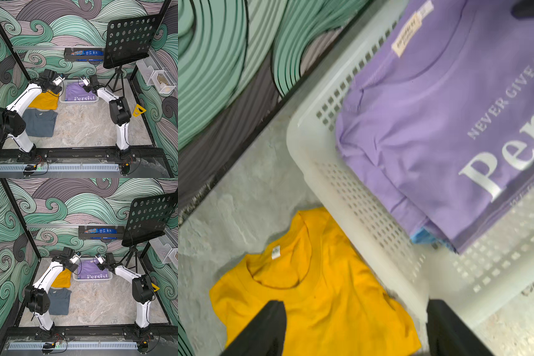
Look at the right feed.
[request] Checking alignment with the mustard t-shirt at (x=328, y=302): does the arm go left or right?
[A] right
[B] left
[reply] B
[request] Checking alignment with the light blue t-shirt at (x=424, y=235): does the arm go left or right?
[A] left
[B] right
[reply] B
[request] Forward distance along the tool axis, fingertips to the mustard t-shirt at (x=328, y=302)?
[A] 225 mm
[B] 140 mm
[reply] B
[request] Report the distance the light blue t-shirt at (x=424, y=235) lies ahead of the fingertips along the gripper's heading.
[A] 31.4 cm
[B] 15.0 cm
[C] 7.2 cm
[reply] B
